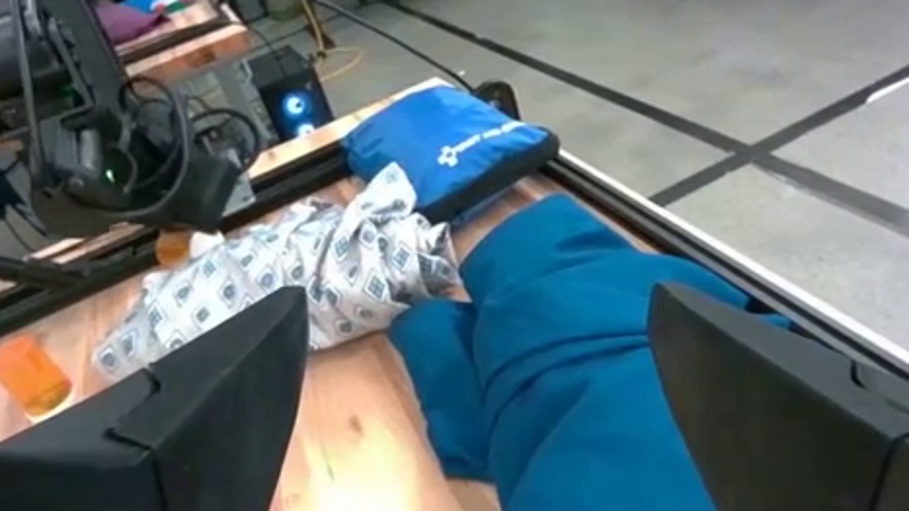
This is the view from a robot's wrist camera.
Could you tell me how far to the left or right the teal garment @ <529, 359> is from the fingers?
a: left 43mm b: right 43mm
b
how far forward must the claw go to be level with the teal garment @ <529, 359>
a: 471mm b: 214mm c: 144mm d: 317mm
b
